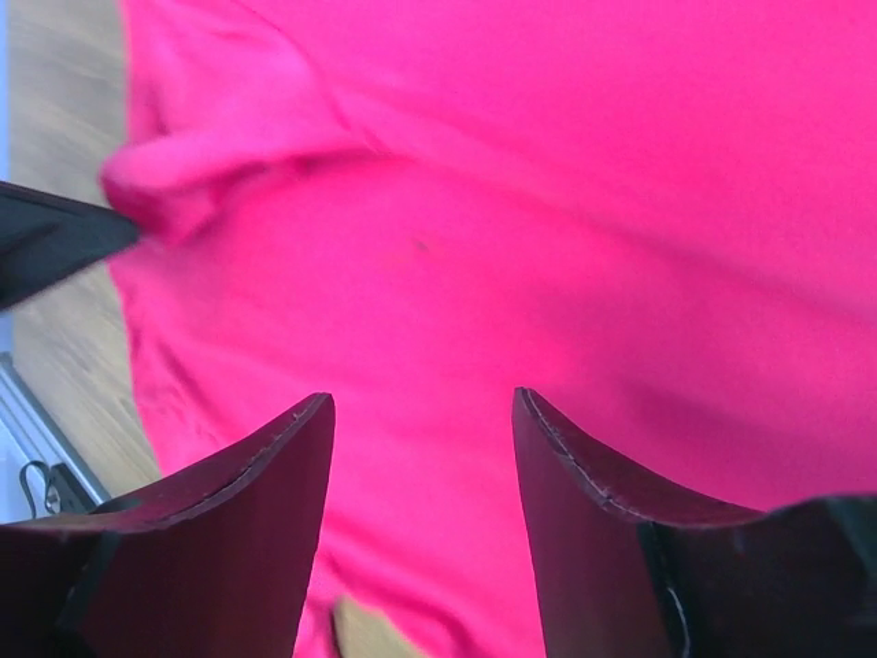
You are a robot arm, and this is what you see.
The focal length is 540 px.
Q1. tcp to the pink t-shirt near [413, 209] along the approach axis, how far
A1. Looks like 9.9 cm.

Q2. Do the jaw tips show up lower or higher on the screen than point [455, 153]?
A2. The jaw tips are lower in the photo.

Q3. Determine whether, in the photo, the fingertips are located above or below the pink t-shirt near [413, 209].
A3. The fingertips appear below the pink t-shirt near [413, 209] in the photo.

